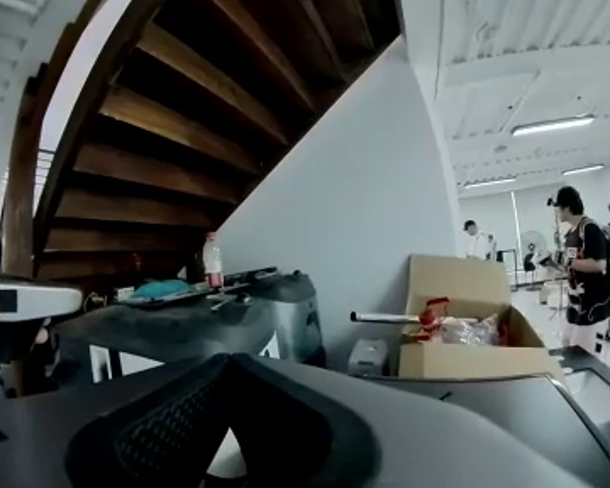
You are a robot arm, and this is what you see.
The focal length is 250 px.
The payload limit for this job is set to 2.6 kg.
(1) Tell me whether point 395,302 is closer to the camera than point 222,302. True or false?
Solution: False
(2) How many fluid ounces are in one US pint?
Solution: 16 fluid ounces
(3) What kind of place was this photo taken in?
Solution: An indoor workshop or lab-like room
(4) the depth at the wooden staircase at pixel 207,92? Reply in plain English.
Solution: 36.5 inches from the camera.
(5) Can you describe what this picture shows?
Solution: A gripper's view of a cluttered indoor space with wooden stairs overhead, a bottle and other items on a dark surface, an open cardboard box, and people in the background on the right.
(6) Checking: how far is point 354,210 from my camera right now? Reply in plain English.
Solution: About 64.4 inches.
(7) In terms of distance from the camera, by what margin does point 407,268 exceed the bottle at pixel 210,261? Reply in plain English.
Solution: The gap is 29.5 inches.
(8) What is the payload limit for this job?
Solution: 2.6 kg
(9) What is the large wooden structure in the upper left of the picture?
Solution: The underside of a staircase
